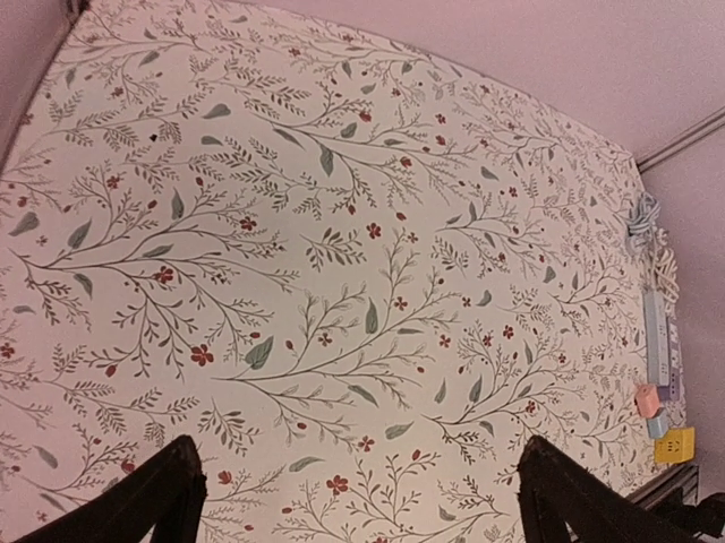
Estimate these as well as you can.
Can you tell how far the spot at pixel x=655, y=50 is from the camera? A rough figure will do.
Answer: ~18 inches
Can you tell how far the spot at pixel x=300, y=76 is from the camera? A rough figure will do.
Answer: ~17 inches
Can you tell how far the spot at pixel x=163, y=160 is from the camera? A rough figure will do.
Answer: ~13 inches
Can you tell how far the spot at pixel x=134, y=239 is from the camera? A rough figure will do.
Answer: ~12 inches
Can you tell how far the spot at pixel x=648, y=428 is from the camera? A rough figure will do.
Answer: ~19 inches
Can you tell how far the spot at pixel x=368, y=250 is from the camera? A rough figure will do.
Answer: ~15 inches
